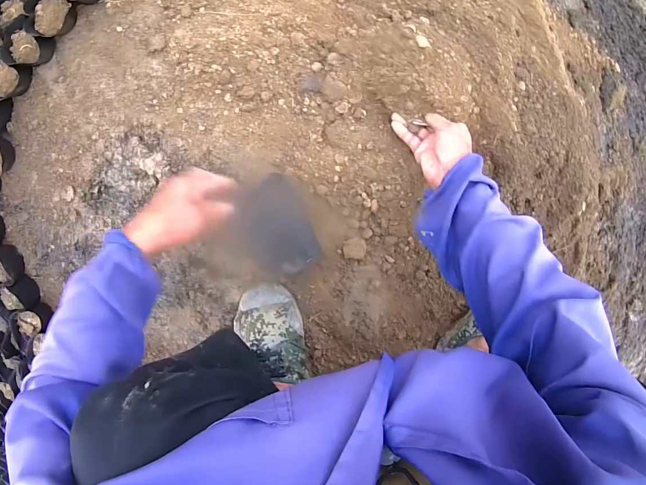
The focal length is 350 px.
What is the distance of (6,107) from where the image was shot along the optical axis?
0.36m

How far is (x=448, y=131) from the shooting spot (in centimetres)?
40.0

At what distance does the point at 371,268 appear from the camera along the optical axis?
55.9 centimetres

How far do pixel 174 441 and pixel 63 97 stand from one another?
0.50 m

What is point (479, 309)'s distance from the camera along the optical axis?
36.2cm

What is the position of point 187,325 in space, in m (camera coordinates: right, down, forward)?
(-0.223, 0.140, 0.542)

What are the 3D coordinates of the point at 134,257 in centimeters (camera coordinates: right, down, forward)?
(-17.7, 1.3, 29.7)

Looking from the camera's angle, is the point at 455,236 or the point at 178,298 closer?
the point at 455,236

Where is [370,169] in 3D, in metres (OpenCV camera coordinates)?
(0.067, -0.101, 0.478)

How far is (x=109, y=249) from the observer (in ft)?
0.94

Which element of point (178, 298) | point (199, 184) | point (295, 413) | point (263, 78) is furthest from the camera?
point (178, 298)

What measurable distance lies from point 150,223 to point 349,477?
29.0 centimetres

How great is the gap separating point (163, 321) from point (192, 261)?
0.13m

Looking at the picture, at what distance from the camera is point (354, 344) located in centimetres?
58.2

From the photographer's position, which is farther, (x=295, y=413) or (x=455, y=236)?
(x=455, y=236)

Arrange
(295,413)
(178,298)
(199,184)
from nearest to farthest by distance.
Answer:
(295,413), (199,184), (178,298)

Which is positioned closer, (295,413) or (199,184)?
(295,413)

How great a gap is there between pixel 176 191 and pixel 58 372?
0.735ft

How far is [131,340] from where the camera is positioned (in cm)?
30.4

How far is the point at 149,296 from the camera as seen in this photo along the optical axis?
0.33 m

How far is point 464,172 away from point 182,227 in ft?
1.03

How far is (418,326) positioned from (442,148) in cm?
32.2

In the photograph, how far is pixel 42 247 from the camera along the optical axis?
442mm
